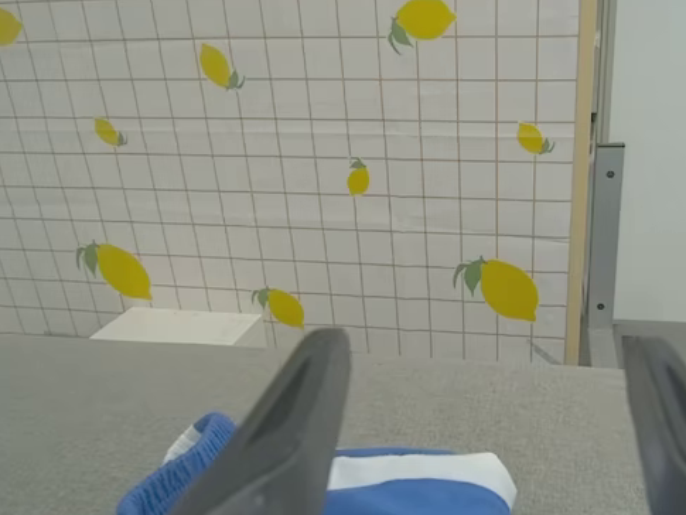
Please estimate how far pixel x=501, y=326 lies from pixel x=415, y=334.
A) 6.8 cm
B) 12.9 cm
B
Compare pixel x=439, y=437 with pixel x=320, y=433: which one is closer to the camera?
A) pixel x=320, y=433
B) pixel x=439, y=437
A
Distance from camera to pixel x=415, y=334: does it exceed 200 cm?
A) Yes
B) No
B
